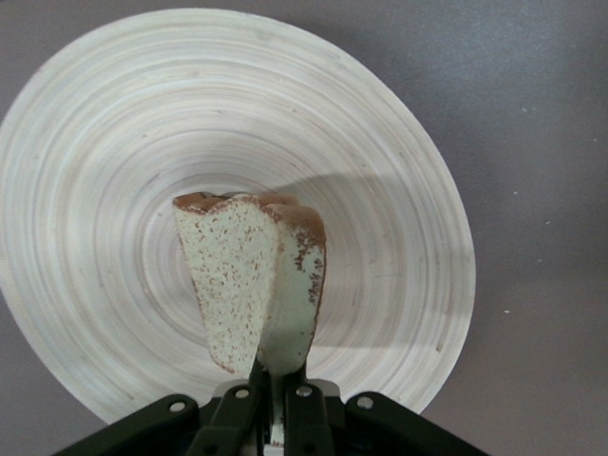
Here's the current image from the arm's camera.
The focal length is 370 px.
- How much distance separates the camera from the spot at pixel (246, 71)? Give it in centimetres. Reply in plain English.
- Its depth is about 18.9 cm.
- Next, the distance between the spot at pixel (96, 397) and the spot at pixel (246, 71). Give it in centimetres. Reply in plain English.
- Roughly 25.7 cm.
- From where this photo was taken, how far away is the spot at pixel (335, 160)? Give it in centimetres. Reply in plain English.
- It's about 20.4 cm away.
- Who's closer to the camera, the spot at pixel (297, 162) or the spot at pixel (96, 397)? Reply in plain English.
- The spot at pixel (297, 162), it seems.
- Depth reading at the spot at pixel (113, 112)? Give it in centimetres. Reply in plain English.
- Looks like 20.9 cm.
- How much distance separates the camera from the spot at pixel (430, 166)? Give it in centimetres. Reply in plain English.
- Approximately 18.1 cm.
- How far is the spot at pixel (335, 160) away from the spot at pixel (430, 166)? Give it in centimetres. Reply in plain English.
- Roughly 5.1 cm in a straight line.
